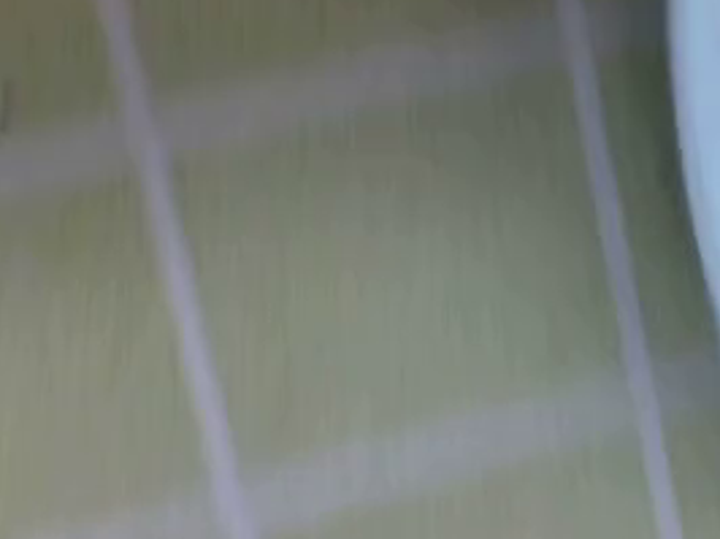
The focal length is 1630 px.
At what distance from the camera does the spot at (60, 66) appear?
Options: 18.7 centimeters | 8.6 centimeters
18.7 centimeters
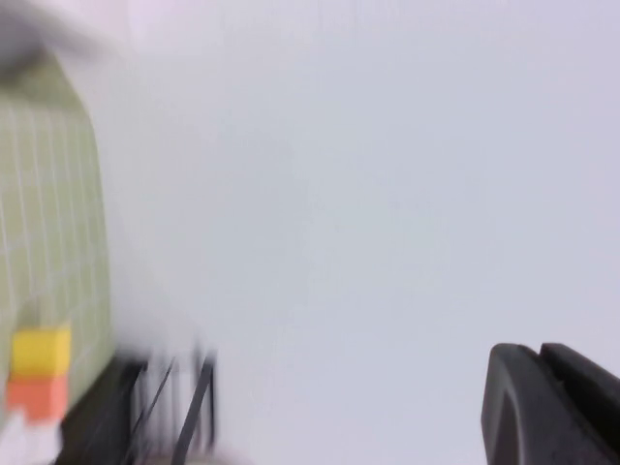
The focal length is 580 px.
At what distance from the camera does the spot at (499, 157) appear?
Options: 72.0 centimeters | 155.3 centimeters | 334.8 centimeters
72.0 centimeters
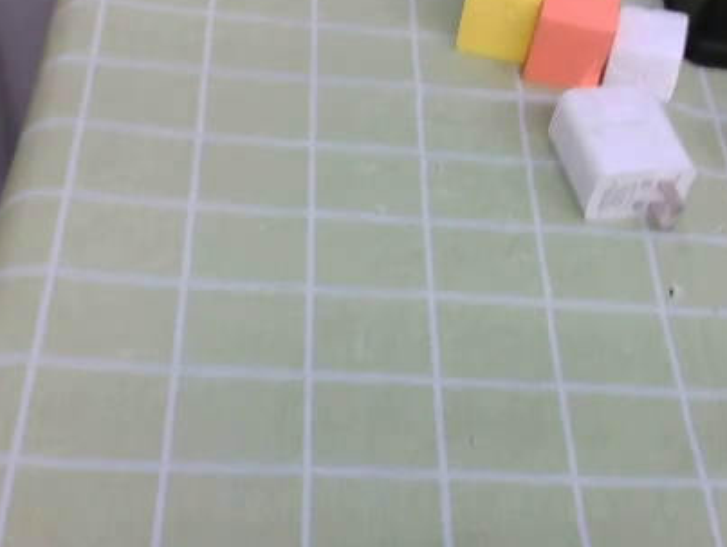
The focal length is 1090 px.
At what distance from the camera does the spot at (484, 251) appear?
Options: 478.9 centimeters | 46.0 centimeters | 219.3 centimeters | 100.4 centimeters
46.0 centimeters
